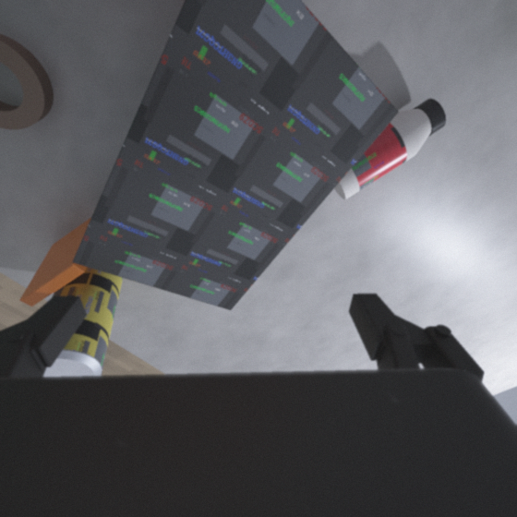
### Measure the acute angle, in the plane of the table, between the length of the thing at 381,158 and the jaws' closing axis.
33 degrees.

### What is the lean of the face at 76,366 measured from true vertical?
89 degrees.

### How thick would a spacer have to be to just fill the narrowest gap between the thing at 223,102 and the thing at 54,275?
0.5 centimetres.

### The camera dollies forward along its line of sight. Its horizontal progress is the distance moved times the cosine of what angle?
49 degrees.

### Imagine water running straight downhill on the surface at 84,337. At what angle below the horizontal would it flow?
90 degrees.

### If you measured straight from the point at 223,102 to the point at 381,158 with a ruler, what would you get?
15.8 centimetres.

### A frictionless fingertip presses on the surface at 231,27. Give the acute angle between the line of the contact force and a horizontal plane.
90 degrees.

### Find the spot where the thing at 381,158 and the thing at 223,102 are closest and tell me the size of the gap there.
1.5 centimetres.

